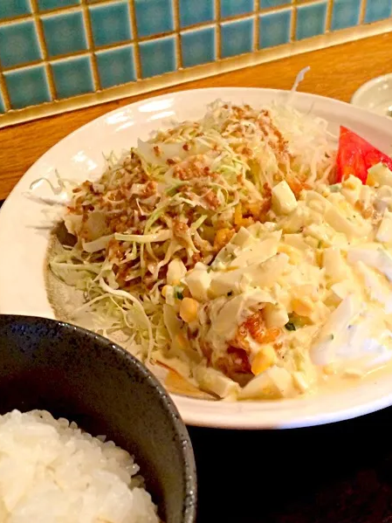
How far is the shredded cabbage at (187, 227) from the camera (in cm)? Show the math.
Opposite edges: (66, 319), (279, 111)
Actual size ≈ 12.7 cm
Size in the image = √((279 − 66)² + (319 − 111)²) = 298 px
Focal length ≈ 730 px
Depth = focal length × actual size ÷ size in the image = 730 × 12.7 ÷ 298 = 31.1 cm
